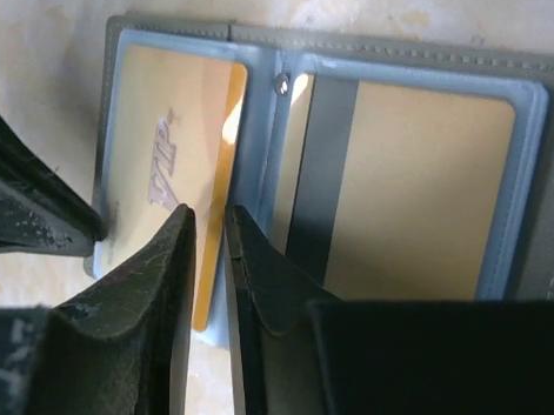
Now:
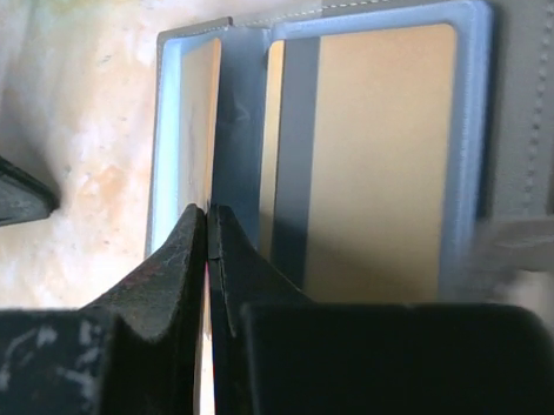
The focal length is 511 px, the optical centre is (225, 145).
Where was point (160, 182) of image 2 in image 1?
hidden
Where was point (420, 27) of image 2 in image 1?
moved
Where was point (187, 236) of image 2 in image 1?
on the gripper
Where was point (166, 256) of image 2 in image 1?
on the gripper
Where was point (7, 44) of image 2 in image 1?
out of view
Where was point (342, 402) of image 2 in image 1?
on the gripper
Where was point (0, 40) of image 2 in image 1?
out of view
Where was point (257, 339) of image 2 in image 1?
on the gripper
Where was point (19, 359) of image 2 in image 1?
on the gripper
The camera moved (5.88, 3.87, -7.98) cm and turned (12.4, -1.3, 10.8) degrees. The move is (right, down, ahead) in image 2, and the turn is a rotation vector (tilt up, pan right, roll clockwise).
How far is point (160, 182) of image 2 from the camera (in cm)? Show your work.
Same point in image 1: hidden, so can't triangulate
Depth ≈ 18.1 cm
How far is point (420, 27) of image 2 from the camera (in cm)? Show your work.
Same point in image 1: it moved, so can't triangulate
Depth ≈ 10.3 cm
